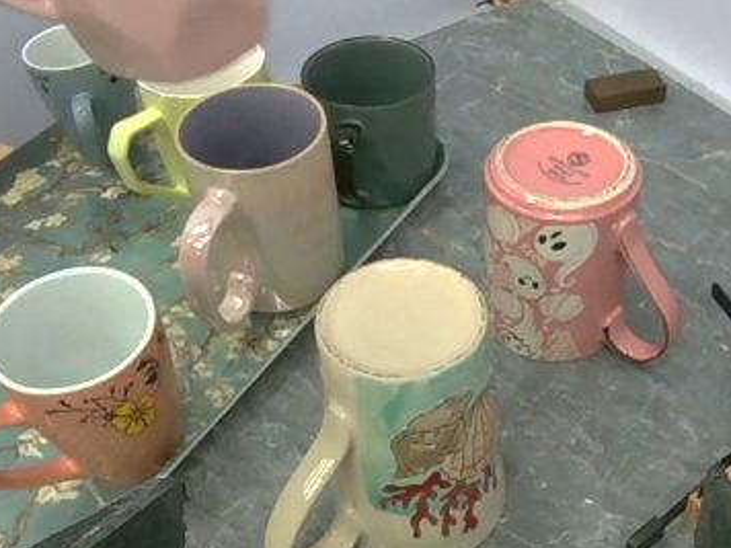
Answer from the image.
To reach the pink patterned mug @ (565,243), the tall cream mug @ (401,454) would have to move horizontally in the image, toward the right.
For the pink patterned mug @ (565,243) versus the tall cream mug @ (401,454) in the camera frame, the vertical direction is up.
